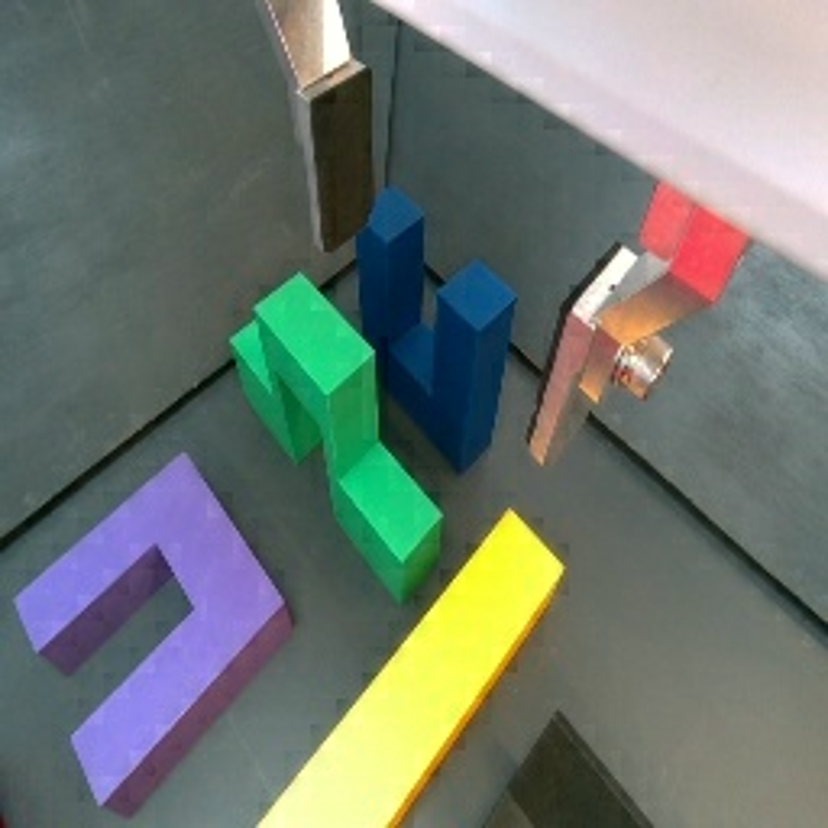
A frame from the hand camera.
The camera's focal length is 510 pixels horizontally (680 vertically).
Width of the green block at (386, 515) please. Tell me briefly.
4.4 cm or so.
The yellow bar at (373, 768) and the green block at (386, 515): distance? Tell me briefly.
Estimated: 8.9 cm.
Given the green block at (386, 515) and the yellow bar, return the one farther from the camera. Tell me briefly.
the green block
